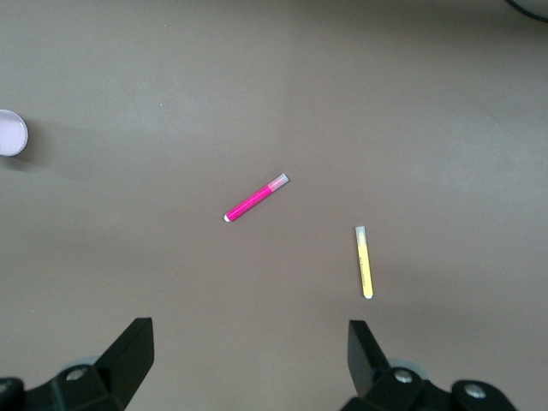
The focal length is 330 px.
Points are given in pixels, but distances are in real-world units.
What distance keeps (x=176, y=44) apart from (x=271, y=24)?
6.66 inches

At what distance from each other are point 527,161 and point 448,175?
138 millimetres

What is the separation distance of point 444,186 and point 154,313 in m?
0.587

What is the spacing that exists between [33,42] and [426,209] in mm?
761

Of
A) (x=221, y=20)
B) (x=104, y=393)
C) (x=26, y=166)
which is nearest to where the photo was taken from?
(x=104, y=393)

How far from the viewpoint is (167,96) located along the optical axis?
1.922 feet

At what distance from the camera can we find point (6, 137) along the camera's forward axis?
56.9 cm

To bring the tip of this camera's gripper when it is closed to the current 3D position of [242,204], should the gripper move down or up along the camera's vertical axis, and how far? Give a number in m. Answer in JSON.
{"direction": "up", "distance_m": 0.064}

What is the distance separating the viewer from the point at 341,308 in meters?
0.617

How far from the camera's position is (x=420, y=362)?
0.623 m

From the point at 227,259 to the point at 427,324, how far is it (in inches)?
15.48

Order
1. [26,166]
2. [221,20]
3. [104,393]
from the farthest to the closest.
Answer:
1. [26,166]
2. [221,20]
3. [104,393]

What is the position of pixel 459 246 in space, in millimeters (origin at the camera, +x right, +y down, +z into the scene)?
(331, 71, 595)

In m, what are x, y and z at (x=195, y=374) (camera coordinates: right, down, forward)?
(-0.157, 0.328, 0.643)

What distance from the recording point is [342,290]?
613 mm

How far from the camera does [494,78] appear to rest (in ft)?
1.841

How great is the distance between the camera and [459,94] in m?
0.567

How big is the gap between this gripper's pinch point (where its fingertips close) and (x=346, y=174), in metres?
0.462

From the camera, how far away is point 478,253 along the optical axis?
596 mm

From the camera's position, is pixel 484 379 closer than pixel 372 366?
No

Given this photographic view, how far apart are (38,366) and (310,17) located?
0.837 metres

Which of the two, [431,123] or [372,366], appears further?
[431,123]

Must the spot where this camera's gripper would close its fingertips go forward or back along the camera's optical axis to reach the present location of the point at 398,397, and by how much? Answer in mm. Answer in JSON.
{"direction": "back", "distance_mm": 69}

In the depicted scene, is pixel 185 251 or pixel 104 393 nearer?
pixel 104 393

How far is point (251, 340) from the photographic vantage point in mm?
631

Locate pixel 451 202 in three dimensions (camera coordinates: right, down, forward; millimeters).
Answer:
(313, -8, 587)

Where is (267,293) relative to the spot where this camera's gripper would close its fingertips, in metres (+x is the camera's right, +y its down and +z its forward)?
(-0.005, 0.102, 0.455)
